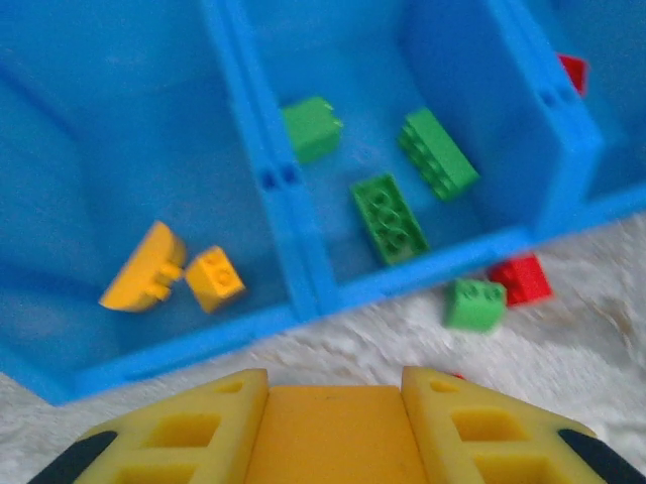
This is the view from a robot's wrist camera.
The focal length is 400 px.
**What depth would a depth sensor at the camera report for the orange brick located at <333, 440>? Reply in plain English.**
The depth of the orange brick located at <333, 440> is 74 millimeters.

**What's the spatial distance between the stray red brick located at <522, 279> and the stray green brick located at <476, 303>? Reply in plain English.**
The distance separating the stray red brick located at <522, 279> and the stray green brick located at <476, 303> is roughly 35 millimeters.

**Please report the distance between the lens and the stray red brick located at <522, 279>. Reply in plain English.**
The camera is separated from the stray red brick located at <522, 279> by 263 millimeters.

